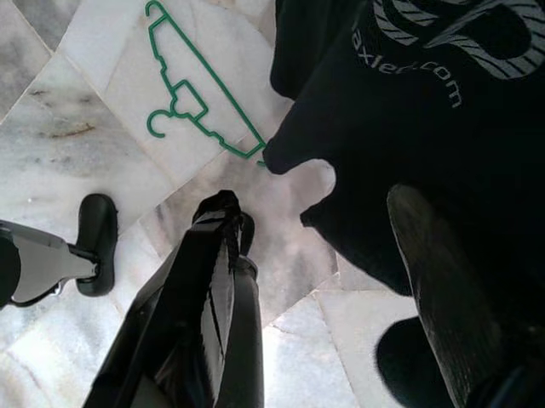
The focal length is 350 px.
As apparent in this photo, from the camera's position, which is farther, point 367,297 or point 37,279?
point 367,297

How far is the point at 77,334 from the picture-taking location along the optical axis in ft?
2.18

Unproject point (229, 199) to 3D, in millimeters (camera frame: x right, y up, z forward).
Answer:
(-14, 0, 111)

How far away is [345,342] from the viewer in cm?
65.8

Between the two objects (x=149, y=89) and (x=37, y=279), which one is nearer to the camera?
(x=37, y=279)

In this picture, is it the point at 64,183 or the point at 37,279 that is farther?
the point at 64,183

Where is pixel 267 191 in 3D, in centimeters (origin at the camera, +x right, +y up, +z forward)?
(-0.9, 1.4, 64.3)

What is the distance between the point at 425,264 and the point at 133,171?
643mm

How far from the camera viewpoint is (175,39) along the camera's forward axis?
2.059 feet

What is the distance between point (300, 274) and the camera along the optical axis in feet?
2.14

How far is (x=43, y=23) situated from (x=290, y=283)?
667mm

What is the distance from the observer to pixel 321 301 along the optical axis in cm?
65.5

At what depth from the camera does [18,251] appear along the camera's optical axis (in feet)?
1.23

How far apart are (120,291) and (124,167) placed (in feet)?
0.78

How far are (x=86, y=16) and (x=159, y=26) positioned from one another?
138 mm

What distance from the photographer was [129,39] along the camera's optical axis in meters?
0.63

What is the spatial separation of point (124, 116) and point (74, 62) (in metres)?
0.14

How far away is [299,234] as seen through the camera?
648mm

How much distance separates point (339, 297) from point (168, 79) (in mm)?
518

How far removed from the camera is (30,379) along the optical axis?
67.7 cm

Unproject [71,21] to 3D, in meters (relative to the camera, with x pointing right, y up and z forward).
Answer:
(-0.370, 0.328, 0.633)
